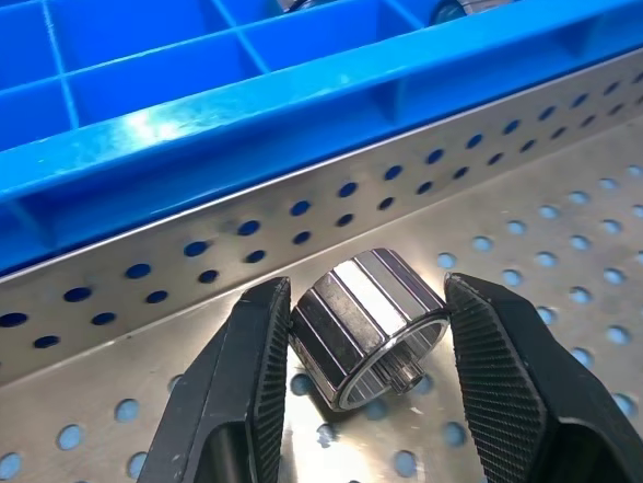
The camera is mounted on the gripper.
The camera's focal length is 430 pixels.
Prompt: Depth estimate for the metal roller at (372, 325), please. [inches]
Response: 3.5 in.

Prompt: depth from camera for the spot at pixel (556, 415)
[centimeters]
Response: 5.7 cm.

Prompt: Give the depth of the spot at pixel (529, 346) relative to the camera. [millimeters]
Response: 68 mm.

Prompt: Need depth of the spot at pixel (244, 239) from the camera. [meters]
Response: 0.124 m.

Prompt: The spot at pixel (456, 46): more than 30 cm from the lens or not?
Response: No.

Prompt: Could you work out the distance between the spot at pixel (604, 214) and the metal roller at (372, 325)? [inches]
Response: 4.8 in.

